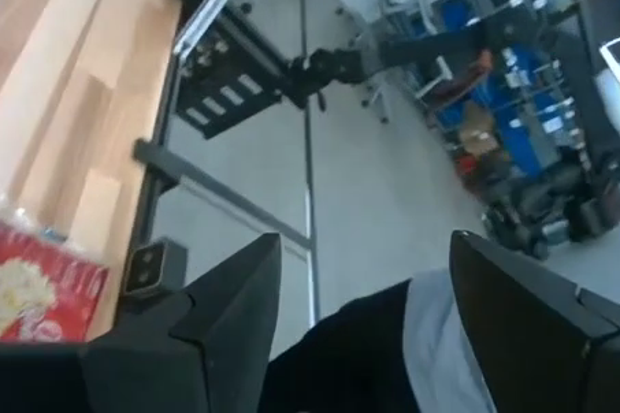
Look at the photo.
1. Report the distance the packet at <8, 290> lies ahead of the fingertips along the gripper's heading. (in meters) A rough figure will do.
approx. 0.15m
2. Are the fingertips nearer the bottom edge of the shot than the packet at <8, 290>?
no
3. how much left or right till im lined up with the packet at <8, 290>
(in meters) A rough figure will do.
left: 0.23m
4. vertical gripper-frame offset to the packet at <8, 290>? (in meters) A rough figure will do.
down: 0.12m
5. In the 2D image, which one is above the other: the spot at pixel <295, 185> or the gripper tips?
the spot at pixel <295, 185>
